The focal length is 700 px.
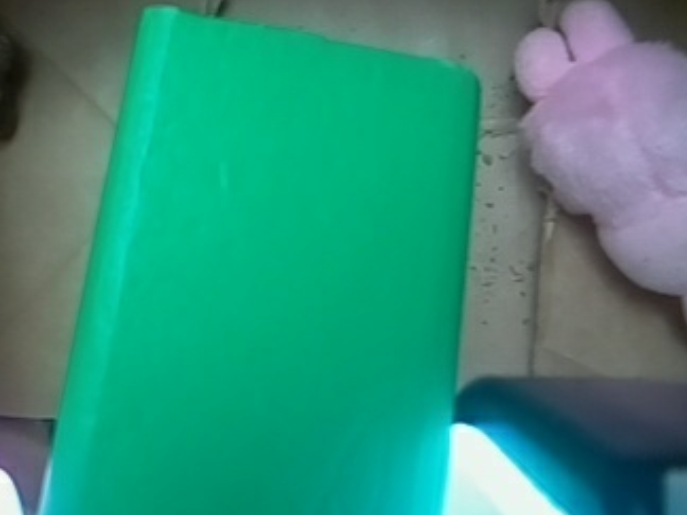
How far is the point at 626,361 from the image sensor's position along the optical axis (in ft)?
0.749

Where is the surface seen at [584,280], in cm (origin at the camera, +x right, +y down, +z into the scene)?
(7.2, 0.7, 22.8)

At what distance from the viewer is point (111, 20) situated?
232 millimetres

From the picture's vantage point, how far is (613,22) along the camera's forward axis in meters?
0.211

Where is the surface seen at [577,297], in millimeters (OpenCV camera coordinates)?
(70, 12, 228)

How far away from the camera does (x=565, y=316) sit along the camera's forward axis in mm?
228

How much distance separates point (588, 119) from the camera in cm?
19.2

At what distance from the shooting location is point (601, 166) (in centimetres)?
19.3

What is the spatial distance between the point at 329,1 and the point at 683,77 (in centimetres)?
10.5

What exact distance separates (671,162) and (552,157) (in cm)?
2.8

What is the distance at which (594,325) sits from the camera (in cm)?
22.8

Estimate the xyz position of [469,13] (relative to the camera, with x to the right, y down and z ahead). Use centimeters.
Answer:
(4.1, -7.9, 23.2)

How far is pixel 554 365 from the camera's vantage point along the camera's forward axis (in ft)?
0.749

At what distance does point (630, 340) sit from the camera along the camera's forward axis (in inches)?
8.98
